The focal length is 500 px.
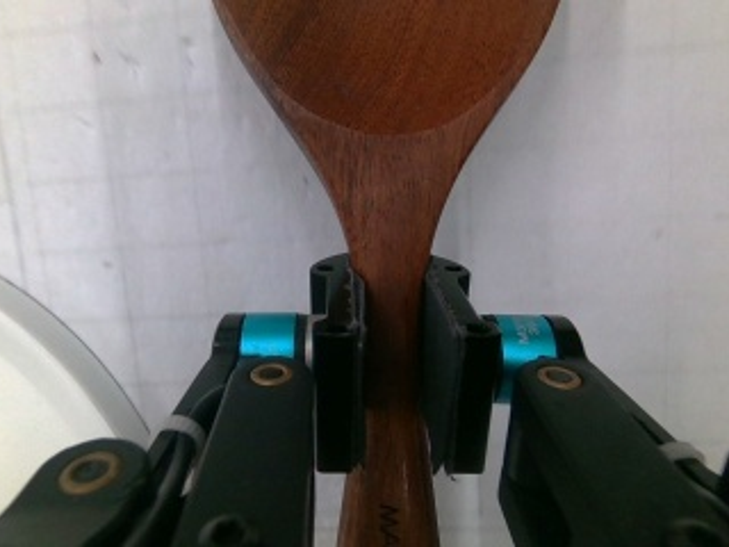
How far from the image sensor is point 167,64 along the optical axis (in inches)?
4.94

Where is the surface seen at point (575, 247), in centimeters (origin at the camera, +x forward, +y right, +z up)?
(12.8, 5.3, 0.7)

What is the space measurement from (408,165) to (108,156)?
0.300ft

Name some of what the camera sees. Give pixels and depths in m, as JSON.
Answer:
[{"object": "spoon", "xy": [383, 137], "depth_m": 0.081}]

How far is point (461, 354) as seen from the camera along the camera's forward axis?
7.0cm

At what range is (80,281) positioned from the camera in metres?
0.14

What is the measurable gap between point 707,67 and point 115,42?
0.482 ft

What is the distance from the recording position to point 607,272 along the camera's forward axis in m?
0.13

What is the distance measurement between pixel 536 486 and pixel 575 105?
9.4cm

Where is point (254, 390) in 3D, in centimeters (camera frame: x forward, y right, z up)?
(6.3, -1.4, -1.5)

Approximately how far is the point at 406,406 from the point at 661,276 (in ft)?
0.27

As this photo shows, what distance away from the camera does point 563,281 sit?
0.13 metres

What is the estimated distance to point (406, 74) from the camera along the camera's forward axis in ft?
0.26

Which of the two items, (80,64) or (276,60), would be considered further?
(80,64)

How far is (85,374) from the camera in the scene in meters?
0.13

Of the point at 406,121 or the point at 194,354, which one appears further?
the point at 194,354

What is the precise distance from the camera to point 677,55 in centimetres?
12.1
